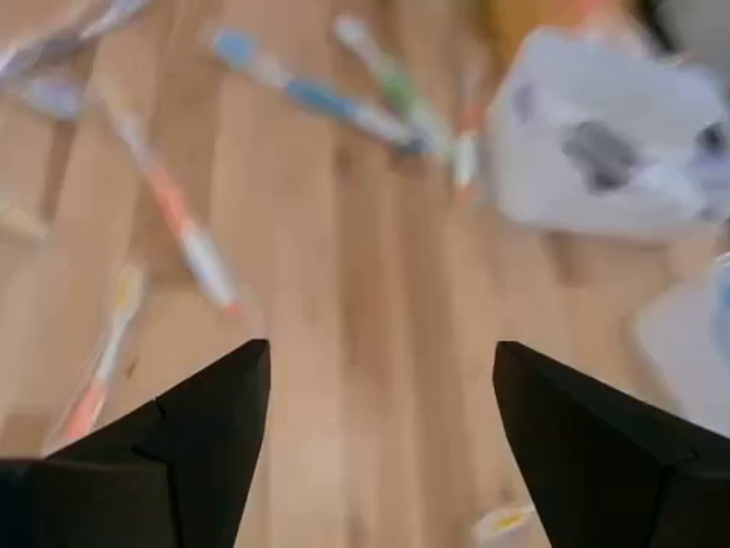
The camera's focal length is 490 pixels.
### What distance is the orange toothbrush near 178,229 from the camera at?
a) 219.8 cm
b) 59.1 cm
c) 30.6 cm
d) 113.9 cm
c

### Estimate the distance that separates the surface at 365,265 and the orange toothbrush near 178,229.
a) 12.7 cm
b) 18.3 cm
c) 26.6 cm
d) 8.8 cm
a

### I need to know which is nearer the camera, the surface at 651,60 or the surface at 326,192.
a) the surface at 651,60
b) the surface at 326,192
b

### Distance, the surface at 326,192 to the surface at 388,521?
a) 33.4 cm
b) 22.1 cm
b

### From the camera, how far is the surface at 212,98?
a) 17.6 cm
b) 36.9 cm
b

